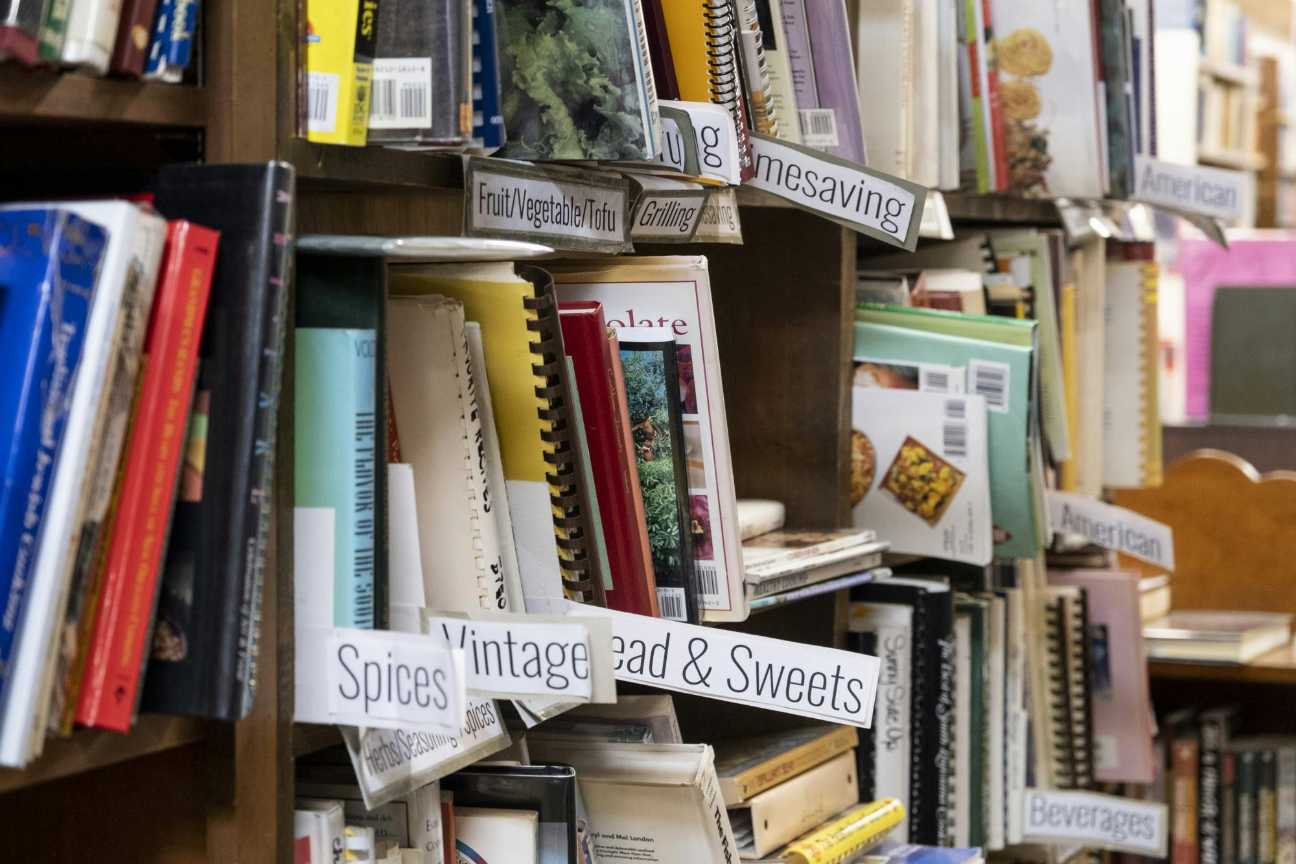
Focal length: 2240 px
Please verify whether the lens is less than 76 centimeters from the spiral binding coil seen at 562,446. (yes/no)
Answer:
no
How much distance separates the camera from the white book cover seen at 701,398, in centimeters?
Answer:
roughly 158.6 centimeters
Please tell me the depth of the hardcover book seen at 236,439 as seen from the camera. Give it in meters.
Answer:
roughly 1.181 meters
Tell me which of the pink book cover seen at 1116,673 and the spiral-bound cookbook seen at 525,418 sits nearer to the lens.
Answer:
the spiral-bound cookbook
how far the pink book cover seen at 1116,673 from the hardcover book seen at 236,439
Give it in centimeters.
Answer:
roughly 147.1 centimeters
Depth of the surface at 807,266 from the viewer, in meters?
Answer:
roughly 1.964 meters
